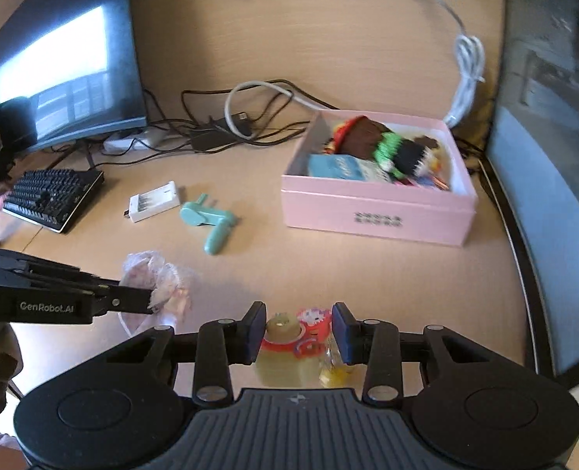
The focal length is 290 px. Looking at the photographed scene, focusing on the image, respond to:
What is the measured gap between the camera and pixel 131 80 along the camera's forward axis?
395mm

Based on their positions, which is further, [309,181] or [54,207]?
[54,207]

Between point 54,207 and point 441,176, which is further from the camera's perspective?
point 54,207

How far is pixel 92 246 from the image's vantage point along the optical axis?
0.372 m

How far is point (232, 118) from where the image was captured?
536 millimetres

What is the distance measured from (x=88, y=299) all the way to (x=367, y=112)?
0.435 m

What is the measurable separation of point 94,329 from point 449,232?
1.386ft

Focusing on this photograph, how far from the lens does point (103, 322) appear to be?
278mm

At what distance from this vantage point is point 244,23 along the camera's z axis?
42.1cm

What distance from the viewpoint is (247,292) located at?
0.291m

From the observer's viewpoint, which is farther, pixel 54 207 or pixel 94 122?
pixel 94 122

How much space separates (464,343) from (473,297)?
0.750 feet

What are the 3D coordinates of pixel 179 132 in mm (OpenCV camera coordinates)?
(-244, -228, 589)

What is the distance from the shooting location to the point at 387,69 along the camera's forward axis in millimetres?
416

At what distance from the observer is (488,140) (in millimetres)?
357

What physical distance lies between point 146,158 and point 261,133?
249 mm

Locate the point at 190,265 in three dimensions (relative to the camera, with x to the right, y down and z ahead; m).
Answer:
(-0.115, 0.035, 0.326)

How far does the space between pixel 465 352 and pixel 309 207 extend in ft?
0.851

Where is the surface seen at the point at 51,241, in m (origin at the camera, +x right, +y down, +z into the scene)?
(-0.432, 0.010, 0.398)

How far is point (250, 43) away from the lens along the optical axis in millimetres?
447

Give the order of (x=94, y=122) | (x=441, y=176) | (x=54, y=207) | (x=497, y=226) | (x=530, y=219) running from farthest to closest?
(x=94, y=122) > (x=54, y=207) > (x=441, y=176) > (x=497, y=226) > (x=530, y=219)

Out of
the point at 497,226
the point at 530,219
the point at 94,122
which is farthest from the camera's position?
the point at 94,122

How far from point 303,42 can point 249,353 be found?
1.644 ft
